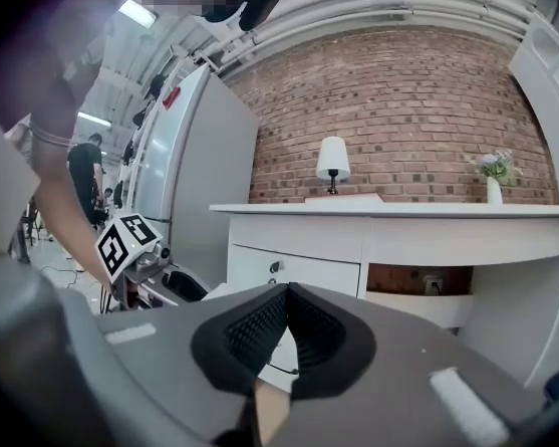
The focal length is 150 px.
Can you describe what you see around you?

I see a white desk with a lamp and a vase of flowers on it, set in front of a brick wall. My dark gripper fingers are in the foreground, and a person's arm with a device carrying a black-and-white marker is on the left. Further back on the left, a person in dark clothes stands in a room with bright ceiling lights.

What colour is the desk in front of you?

White

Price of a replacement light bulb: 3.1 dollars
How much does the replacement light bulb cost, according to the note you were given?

3.1 dollars

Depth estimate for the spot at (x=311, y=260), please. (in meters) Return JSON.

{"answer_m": 0.274}

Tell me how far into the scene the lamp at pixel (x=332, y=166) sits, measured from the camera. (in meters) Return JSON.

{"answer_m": 0.583}

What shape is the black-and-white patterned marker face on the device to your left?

Roughly square

